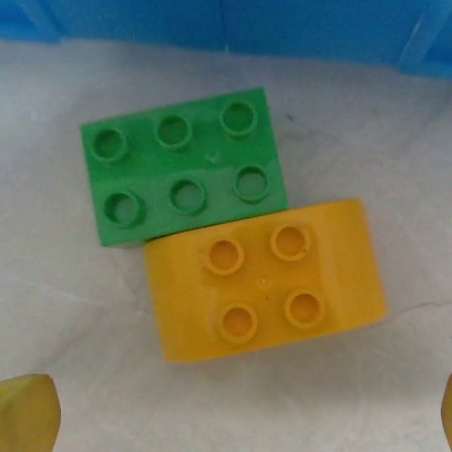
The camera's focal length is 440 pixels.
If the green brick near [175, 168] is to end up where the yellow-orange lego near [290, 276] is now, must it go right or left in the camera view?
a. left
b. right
b.
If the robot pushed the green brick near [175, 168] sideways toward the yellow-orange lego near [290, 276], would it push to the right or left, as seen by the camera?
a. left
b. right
b.
